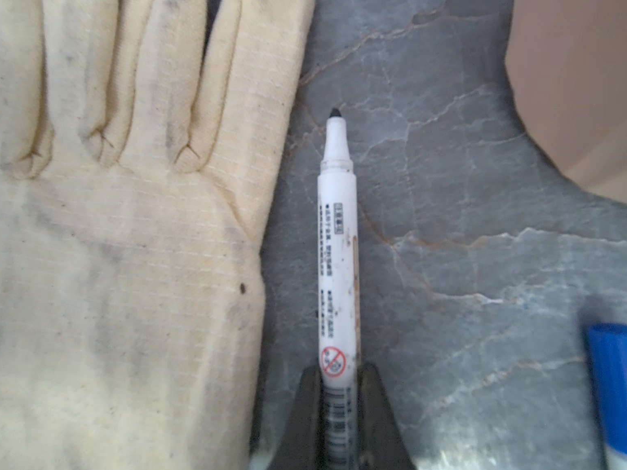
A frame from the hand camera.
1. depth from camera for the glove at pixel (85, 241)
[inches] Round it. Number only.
4
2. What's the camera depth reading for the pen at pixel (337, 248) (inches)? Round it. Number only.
3
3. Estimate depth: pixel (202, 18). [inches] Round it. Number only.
4
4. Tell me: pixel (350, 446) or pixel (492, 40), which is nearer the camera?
pixel (350, 446)
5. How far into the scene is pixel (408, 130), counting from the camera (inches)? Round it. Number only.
4
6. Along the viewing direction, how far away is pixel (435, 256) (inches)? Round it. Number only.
4
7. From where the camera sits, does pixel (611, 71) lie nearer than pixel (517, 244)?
Yes
